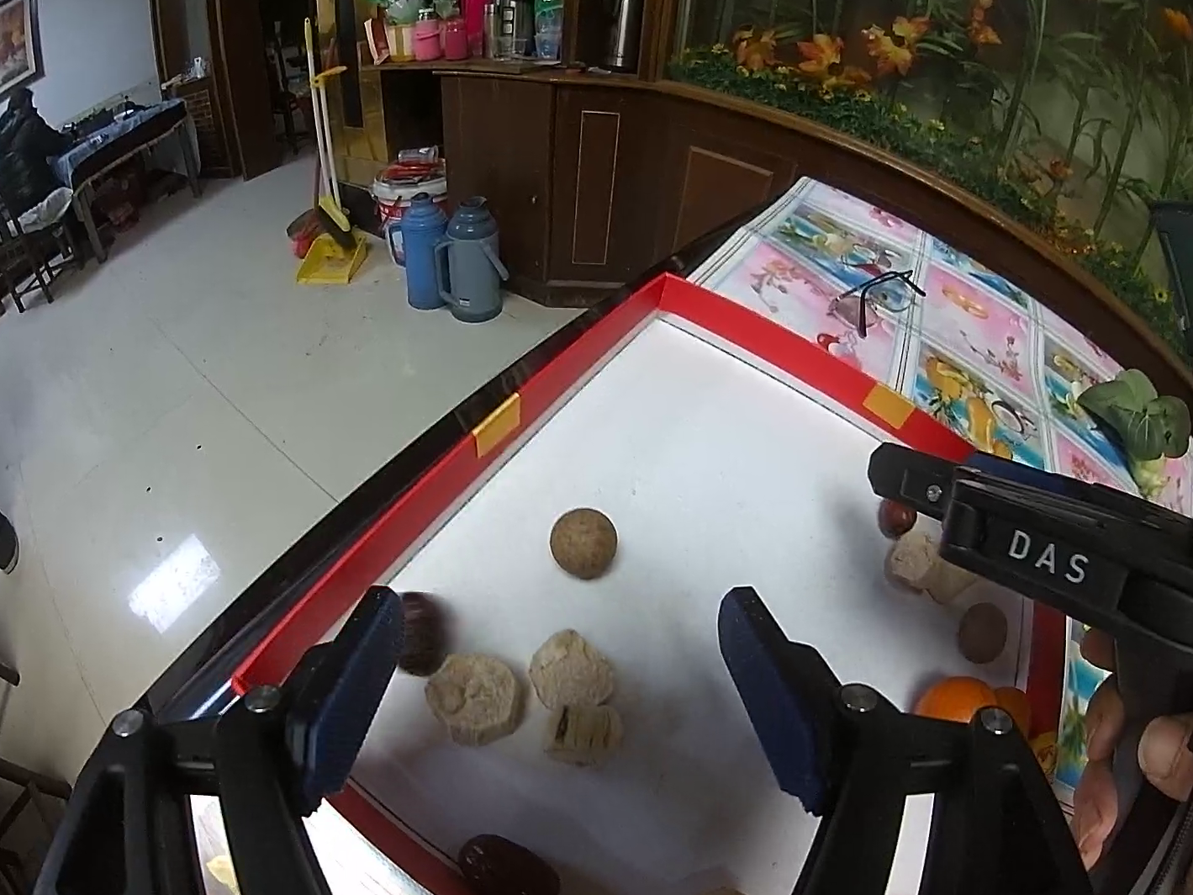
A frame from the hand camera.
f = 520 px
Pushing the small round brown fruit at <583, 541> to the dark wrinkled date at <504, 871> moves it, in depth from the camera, closer
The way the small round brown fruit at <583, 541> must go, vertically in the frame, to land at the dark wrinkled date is down.
